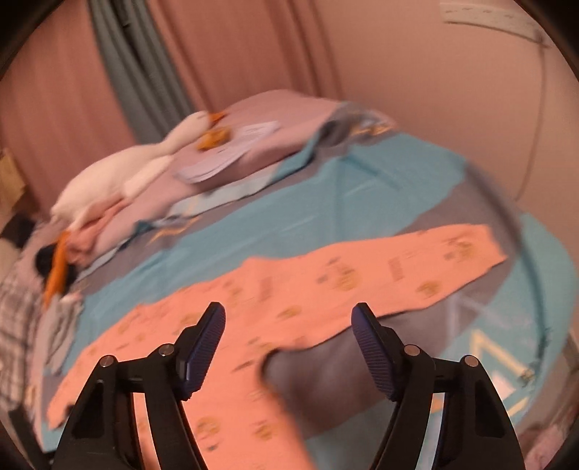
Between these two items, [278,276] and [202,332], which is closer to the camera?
[202,332]

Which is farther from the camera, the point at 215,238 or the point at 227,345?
the point at 215,238

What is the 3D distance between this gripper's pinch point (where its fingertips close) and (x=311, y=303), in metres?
0.137

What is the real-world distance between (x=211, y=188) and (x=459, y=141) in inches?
38.32

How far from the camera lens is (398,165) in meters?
0.386

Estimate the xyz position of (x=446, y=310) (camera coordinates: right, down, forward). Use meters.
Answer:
(0.178, 0.069, 0.201)

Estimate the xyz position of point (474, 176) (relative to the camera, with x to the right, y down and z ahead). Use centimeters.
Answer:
(33.7, -13.1, 28.4)

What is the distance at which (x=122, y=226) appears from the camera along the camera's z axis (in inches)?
20.83

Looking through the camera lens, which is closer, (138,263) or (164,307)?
(164,307)

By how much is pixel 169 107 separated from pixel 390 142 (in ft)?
3.815

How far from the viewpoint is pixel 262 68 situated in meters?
0.972

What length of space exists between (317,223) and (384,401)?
270 mm

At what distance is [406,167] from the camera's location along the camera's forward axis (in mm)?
376

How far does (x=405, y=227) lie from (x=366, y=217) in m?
0.063

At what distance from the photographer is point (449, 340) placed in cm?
17.9

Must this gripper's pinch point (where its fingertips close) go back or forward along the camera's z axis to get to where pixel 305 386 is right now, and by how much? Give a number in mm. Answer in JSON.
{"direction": "forward", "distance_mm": 67}

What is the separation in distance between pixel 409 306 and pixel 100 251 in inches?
32.11

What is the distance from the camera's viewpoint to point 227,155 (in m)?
0.542

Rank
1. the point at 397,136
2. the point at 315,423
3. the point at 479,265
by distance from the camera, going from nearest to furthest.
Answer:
the point at 315,423, the point at 479,265, the point at 397,136

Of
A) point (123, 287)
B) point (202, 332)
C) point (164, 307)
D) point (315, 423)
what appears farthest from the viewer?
point (123, 287)

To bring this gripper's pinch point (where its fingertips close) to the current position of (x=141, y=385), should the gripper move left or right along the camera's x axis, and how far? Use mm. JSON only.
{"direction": "left", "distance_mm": 54}

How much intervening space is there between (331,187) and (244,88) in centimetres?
108.0

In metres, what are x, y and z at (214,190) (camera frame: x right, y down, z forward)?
(-0.184, -0.146, 0.522)

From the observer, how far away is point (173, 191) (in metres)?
0.525

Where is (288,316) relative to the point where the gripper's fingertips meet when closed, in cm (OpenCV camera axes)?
(-0.1, 4.4, 13.1)

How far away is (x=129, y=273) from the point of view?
415 mm

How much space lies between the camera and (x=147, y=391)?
0.049m
